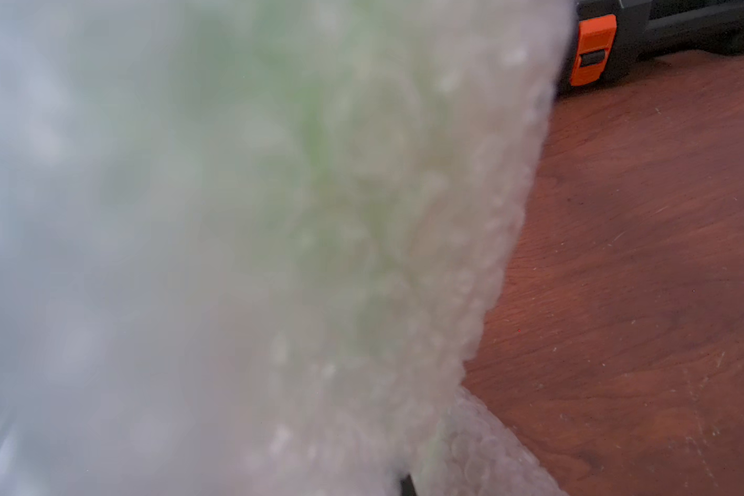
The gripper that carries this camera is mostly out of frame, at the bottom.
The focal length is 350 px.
[request] The black tool case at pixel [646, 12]: lateral and vertical shift needed to align the TCP?
A: left 22.7 cm / up 14.6 cm
B: right 22.7 cm / down 14.6 cm
C: right 22.7 cm / up 14.6 cm
D: left 22.7 cm / down 14.6 cm
[reply] C
